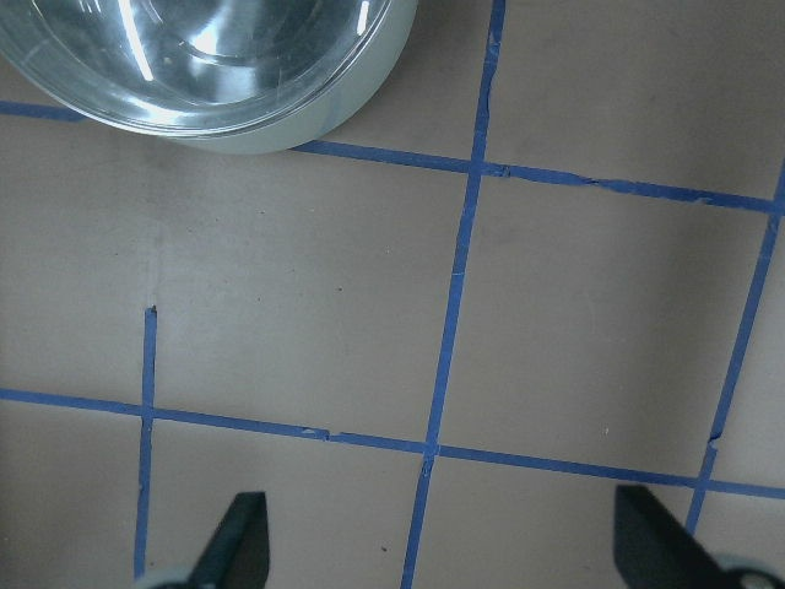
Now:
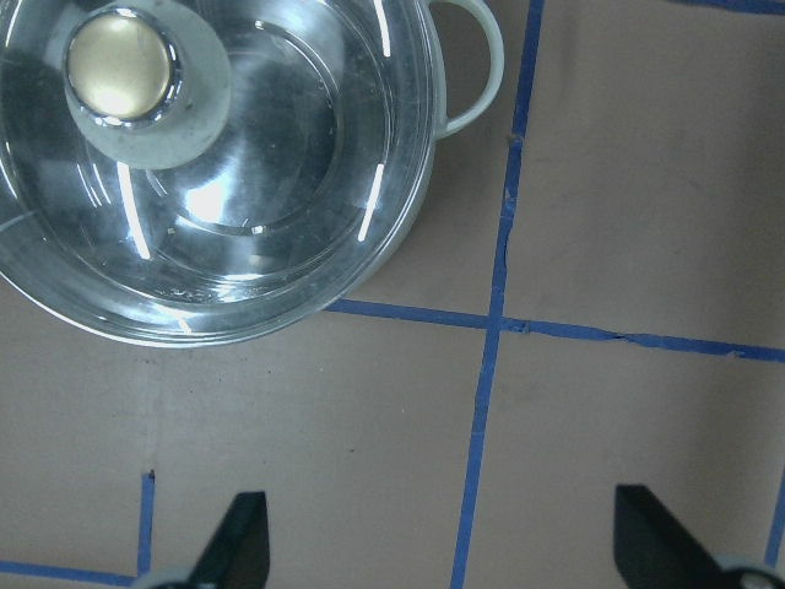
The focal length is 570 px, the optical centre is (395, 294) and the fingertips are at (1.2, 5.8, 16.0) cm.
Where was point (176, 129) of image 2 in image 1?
out of view
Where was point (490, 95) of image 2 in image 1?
out of view
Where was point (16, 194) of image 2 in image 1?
out of view
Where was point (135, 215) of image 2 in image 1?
[136, 37]
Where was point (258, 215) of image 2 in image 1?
[251, 46]
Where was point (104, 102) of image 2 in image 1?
out of view
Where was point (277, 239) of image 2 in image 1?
[268, 70]
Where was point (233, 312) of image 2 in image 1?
[226, 112]
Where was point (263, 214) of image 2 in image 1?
[255, 46]
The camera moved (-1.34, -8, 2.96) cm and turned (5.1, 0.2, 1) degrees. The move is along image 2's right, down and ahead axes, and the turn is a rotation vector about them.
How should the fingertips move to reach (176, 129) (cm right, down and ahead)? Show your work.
Match in image 1: out of view, so can't triangulate
Depth by eye ≈ 23.5 cm
Right of the camera = (x - centre x) · depth / focal length = (176 - 395) · 23.5 / 570 = -9.0 cm
Down from the camera = (y - centre y) · depth / focal length = (129 - 294) · 23.5 / 570 = -6.8 cm
From the fingertips = (right, down, depth) - fingertips = (-9.0, -6.8, 23.5) - (1.2, 5.8, 16.0) = (-10.2, -12.6, 7.5) cm
Between the fingers? no
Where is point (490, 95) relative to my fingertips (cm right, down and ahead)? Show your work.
Match in image 1: out of view, so can't triangulate
Depth by eye ≈ 27.9 cm
Right of the camera = (x - centre x) · depth / focal length = (490 - 395) · 27.9 / 570 = 4.7 cm
Down from the camera = (y - centre y) · depth / focal length = (95 - 294) · 27.9 / 570 = -9.7 cm
From the fingertips = (right, down, depth) - fingertips = (4.7, -9.7, 27.9) - (1.2, 5.8, 16.0) = (3.5, -15.5, 11.9) cm
Between the fingers? no
